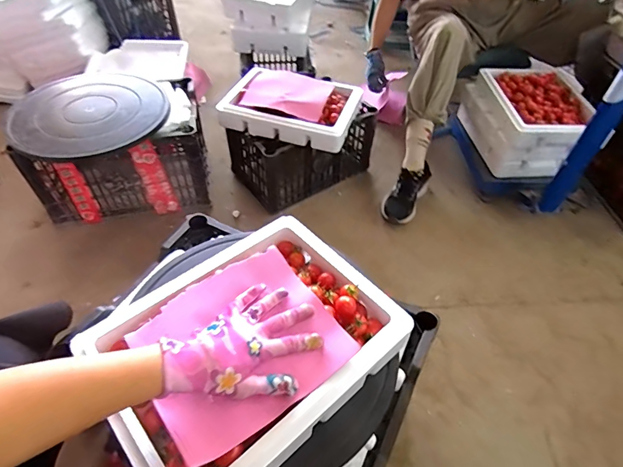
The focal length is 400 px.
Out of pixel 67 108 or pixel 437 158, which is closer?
pixel 67 108

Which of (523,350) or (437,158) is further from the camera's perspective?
(437,158)

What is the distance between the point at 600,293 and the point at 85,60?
1.956m

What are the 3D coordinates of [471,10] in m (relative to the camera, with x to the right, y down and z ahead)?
(0.576, -0.803, 1.434)

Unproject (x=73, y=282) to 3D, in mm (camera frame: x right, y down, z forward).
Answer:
(-636, 132, 1063)

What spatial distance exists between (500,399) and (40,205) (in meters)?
1.298

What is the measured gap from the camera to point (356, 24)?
2.290 metres

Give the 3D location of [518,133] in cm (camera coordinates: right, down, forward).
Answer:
(56.9, -27.7, 109.7)

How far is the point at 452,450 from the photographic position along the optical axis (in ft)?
2.559

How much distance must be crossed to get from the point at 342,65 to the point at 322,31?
50.0 cm

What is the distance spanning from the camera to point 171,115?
105.6 cm

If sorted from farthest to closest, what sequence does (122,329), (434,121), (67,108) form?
1. (434,121)
2. (67,108)
3. (122,329)

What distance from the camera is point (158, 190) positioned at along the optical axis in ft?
3.712

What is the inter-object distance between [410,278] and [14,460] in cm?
91.1

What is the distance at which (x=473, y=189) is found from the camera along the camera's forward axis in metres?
1.270

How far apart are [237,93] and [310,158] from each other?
0.909 ft

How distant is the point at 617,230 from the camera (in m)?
1.251

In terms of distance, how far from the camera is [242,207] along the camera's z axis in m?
1.224

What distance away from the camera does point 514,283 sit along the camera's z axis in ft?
3.387

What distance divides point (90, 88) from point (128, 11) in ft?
3.084

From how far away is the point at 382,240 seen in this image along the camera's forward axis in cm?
117.0

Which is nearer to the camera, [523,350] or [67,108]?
[523,350]

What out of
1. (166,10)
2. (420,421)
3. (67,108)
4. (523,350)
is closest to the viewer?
(420,421)
